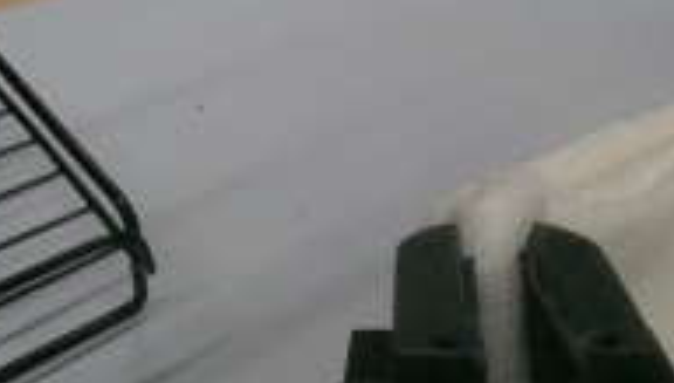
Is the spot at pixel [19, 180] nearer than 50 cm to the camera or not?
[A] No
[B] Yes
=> B
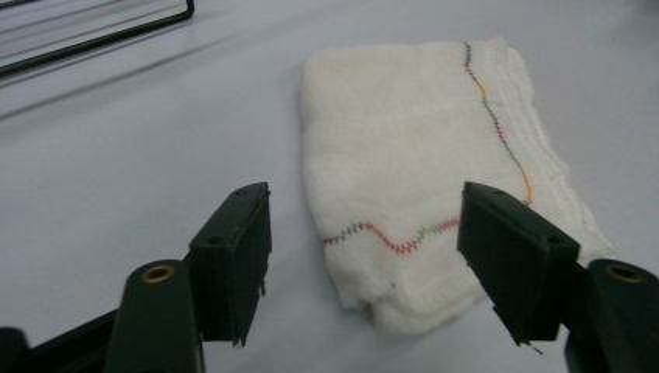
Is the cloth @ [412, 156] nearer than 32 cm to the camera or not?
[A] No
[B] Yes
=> B
